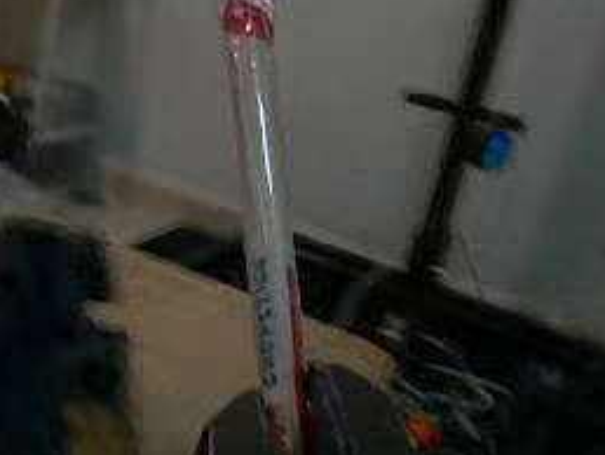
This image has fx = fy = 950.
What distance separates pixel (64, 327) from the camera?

35.3cm

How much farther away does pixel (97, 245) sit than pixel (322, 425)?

28.9cm

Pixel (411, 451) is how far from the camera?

8.3cm

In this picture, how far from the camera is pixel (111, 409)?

36.2cm

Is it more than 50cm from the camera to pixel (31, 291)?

No

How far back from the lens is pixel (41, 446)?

33.4cm

